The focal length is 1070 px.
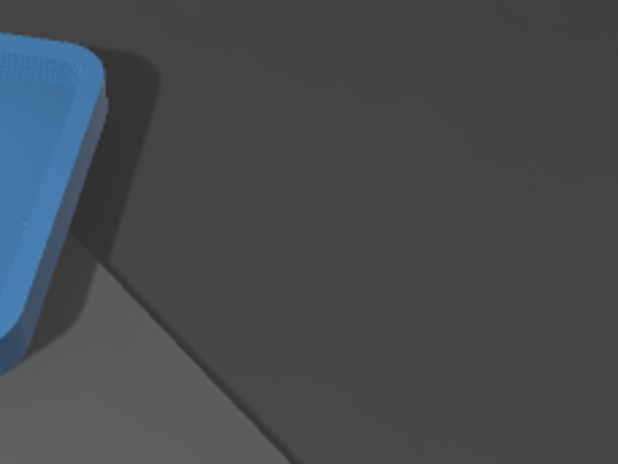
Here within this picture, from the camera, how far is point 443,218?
31.8 centimetres

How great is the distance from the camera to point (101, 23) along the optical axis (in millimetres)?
360

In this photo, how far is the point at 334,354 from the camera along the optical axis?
0.284m

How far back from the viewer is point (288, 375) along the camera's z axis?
10.94 inches

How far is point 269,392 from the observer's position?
274mm
